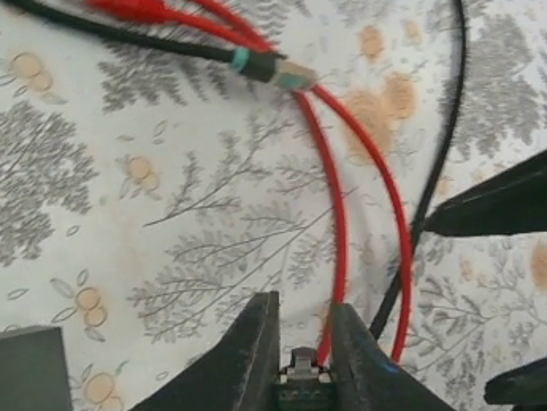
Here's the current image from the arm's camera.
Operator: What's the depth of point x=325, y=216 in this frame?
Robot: about 34.6 cm
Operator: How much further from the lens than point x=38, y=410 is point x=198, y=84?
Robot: about 8.9 cm
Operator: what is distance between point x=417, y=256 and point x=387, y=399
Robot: about 31.8 cm
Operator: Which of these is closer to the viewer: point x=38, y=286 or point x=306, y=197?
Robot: point x=38, y=286
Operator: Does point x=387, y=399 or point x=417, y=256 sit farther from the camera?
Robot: point x=417, y=256
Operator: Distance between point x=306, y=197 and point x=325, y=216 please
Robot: about 1.7 cm
